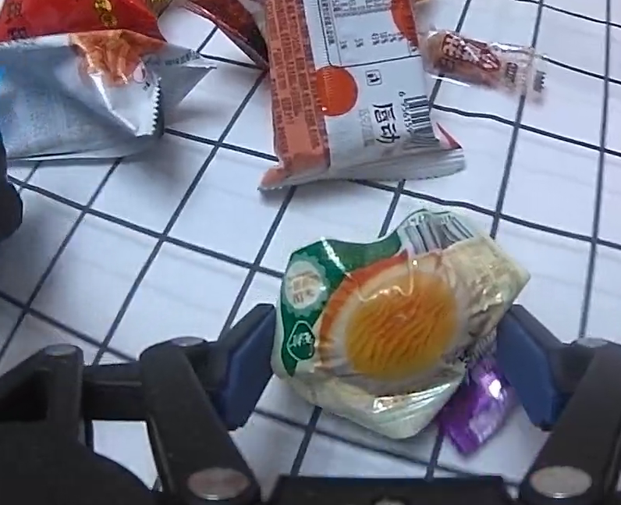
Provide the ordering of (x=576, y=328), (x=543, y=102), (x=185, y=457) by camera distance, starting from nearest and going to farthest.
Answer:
(x=185, y=457), (x=576, y=328), (x=543, y=102)

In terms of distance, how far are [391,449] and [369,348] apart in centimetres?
5.5

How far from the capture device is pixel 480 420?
0.517 ft

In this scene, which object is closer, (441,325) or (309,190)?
(441,325)

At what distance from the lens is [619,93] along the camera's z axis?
22.4 centimetres

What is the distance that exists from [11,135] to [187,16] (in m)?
0.11

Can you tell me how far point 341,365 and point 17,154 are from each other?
0.576 ft

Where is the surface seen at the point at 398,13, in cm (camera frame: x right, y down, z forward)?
(2.9, -8.1, 18.3)

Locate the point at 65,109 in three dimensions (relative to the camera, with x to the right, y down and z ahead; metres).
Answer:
(-0.098, -0.053, 0.210)

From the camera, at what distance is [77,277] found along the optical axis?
199 millimetres

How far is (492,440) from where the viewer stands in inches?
6.27

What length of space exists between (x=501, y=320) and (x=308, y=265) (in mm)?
45

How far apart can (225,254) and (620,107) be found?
0.17 m

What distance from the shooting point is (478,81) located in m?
0.23

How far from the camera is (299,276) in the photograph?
132 mm

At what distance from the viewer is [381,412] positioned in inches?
5.02

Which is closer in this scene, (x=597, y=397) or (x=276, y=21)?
(x=597, y=397)

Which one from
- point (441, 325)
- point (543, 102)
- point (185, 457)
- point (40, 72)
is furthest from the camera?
point (543, 102)

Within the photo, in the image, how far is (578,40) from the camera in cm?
24.3

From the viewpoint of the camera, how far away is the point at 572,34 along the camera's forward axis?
0.803 ft

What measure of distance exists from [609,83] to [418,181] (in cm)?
10.8

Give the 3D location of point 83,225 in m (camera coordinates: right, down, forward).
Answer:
(-0.087, -0.008, 0.210)

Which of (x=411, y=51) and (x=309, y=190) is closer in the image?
(x=411, y=51)
